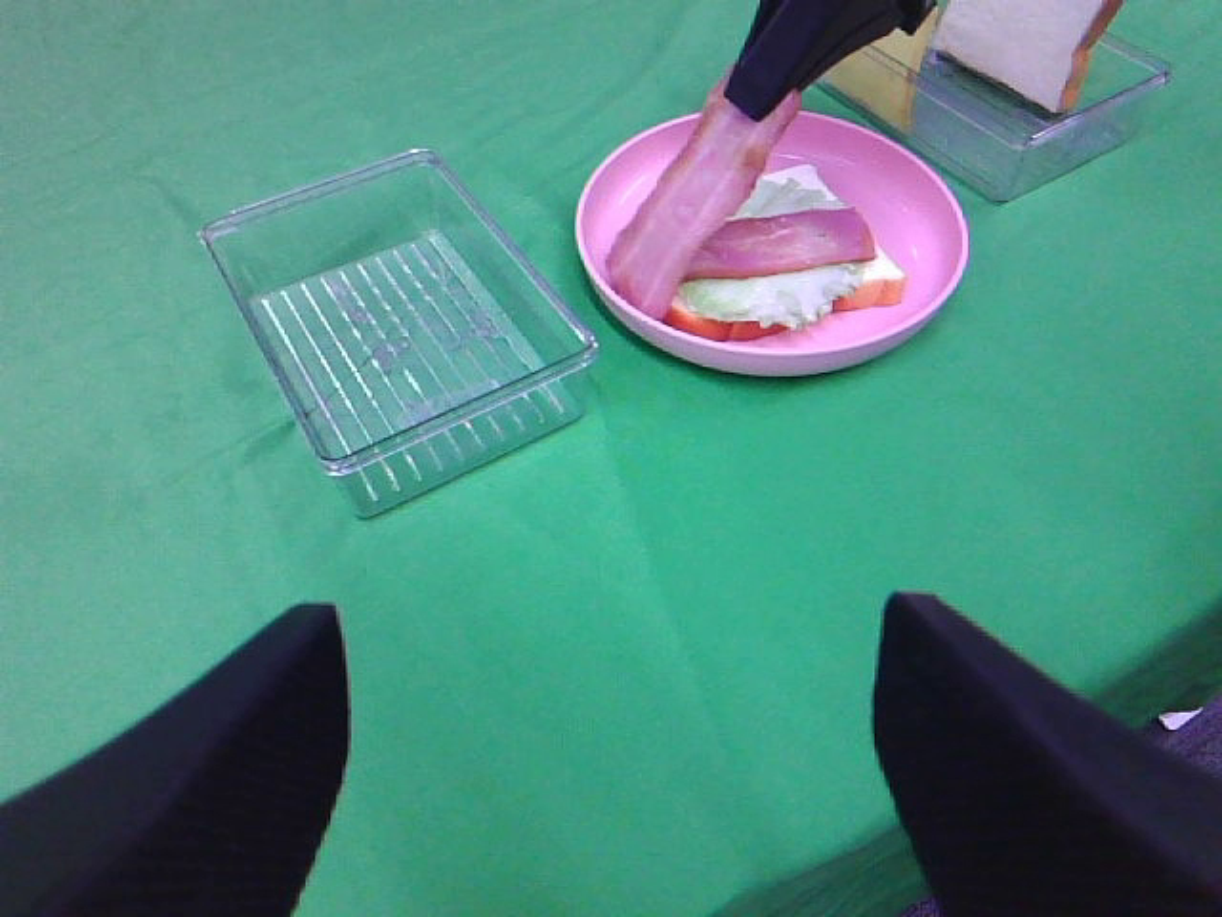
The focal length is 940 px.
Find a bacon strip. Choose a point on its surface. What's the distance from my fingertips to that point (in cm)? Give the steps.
Where the fingertips would meet: pixel (606, 664), depth ≈ 12.1 cm
Bacon strip: pixel (715, 172), depth ≈ 45.2 cm
Forward = object depth − fingertip depth = 45.2 − 12.1 = 33.1 cm
Right of the fingertips ≈ 5.2 cm
Down from the fingertips ≈ -14.9 cm
Straight-line distance = √(forward² + right² + down²) = √(33.1² + 5.2² + (-14.9)²) = 36.7 cm
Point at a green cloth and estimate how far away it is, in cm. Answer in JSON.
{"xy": [613, 635], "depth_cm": 39.2}
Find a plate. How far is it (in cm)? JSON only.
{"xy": [909, 209], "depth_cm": 54.4}
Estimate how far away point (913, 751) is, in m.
0.109
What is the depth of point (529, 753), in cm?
36.1
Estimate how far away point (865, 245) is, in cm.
50.1
